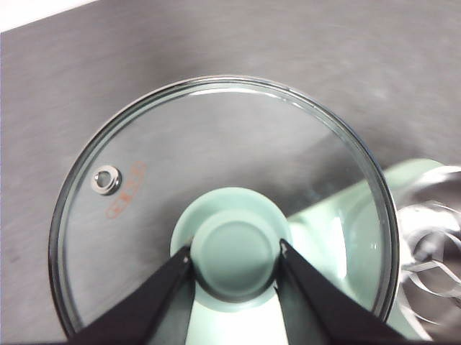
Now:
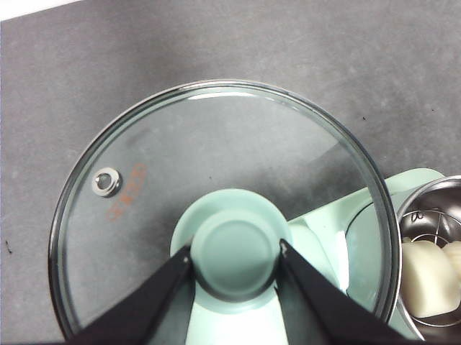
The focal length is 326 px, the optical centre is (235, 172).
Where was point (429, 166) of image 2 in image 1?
[429, 156]
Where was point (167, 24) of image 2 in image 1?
[158, 29]
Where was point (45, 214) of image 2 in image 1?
[46, 222]
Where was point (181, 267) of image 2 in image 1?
on the gripper
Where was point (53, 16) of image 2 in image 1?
[47, 27]
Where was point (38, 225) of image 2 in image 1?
[40, 233]
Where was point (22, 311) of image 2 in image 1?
[28, 317]
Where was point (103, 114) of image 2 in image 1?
[98, 121]
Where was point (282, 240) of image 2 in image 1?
on the gripper
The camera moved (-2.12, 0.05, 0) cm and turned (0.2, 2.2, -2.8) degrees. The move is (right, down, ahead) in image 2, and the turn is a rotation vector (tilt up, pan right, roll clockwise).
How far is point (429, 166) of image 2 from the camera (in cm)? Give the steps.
Match in image 1: (429, 156)
Lens distortion: small
With the camera's turn undone = (429, 156) rotated by (-0.2, -2.2, 2.8) degrees = (413, 166)
Shift in x = 413 - 429 = -16 px
Pixels from centre = 413 - 235 = 178 px
Depth = (focal length · move right - pixels from centre · move ahead) / shift = (326 · (-2.12) - 178 · 0) / (-16) = (-691.12 - 0) / (-16) = -691.12 / (-16) = 43.2 cm
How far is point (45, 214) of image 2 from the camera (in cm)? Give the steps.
Match in image 1: (46, 222)
Lens distortion: small
With the camera's turn undone = (46, 222) rotated by (-0.2, -2.2, 2.8) degrees = (26, 215)
Shift in x = 26 - 45 = -19 px
Pixels from centre = 26 - 235 = -209 px
Depth = (focal length · move right - pixels from centre · move ahead) / shift = (326 · (-2.12) - (-209) · 0) / (-19) = (-691.12 - 0) / (-19) = -691.12 / (-19) = 36.4 cm
